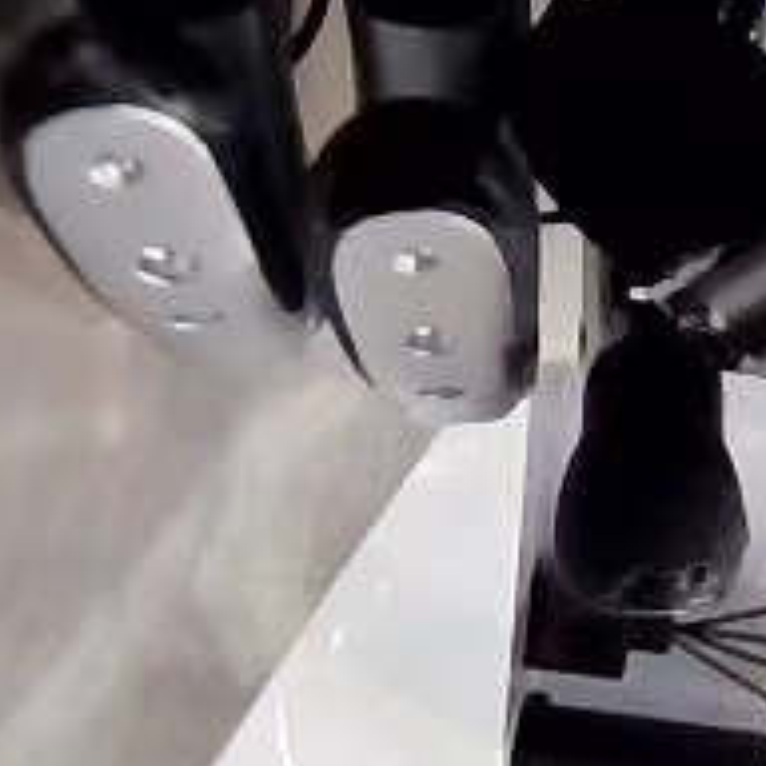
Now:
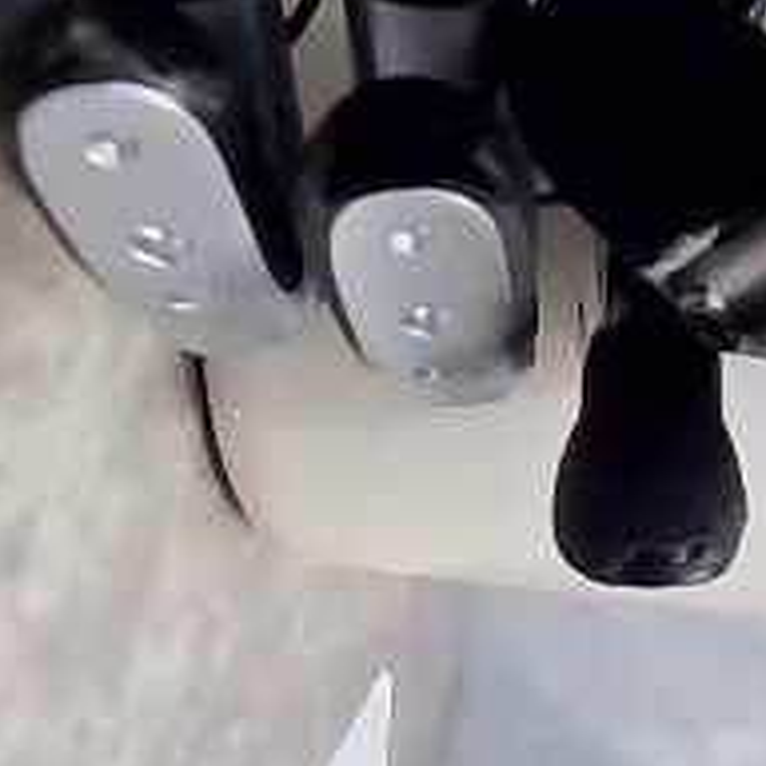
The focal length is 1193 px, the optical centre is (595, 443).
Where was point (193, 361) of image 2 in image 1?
hidden
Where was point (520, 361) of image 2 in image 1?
on the gripper
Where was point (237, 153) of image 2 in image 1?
on the gripper
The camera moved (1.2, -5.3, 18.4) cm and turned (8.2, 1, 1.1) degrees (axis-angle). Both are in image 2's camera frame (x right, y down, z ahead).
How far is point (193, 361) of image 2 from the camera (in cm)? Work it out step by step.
Match in image 1: hidden, so can't triangulate
Depth ≈ 14.7 cm
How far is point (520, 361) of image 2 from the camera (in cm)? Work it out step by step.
Match in image 1: it moves with the camera, so can't triangulate
Depth ≈ 10.4 cm
